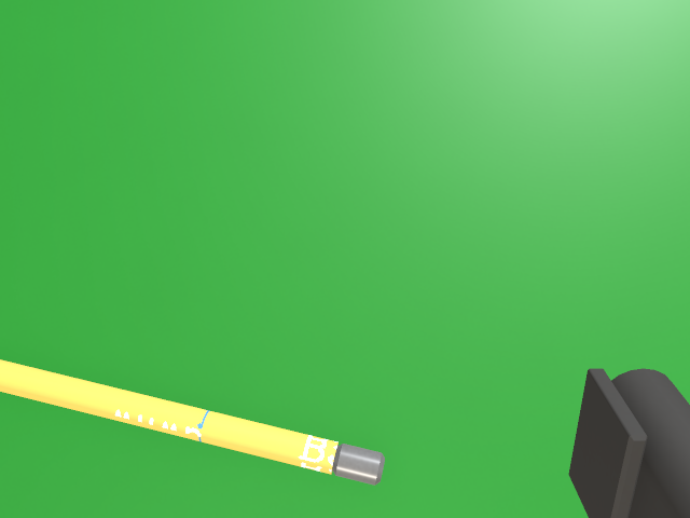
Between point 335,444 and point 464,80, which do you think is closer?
point 335,444

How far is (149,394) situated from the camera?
16.1 centimetres

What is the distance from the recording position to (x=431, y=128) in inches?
6.74

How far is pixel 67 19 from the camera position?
0.184 metres

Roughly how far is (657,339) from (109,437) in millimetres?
129

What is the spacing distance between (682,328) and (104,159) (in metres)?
0.146

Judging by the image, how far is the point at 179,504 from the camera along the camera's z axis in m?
0.155

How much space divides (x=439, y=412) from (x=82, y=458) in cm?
8.4

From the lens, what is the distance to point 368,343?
16.1 cm

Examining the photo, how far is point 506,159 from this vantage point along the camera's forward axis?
0.553 feet

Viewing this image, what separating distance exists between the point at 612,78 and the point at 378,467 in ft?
0.362

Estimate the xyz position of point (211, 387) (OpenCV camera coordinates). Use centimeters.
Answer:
(-3.1, 3.0, 16.1)

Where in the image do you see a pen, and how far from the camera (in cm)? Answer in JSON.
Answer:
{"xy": [173, 418], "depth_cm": 15.3}

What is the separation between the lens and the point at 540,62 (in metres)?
0.173

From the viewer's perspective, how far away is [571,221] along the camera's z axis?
0.164m

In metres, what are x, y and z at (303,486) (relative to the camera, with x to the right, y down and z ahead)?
(-0.009, 0.051, 0.155)
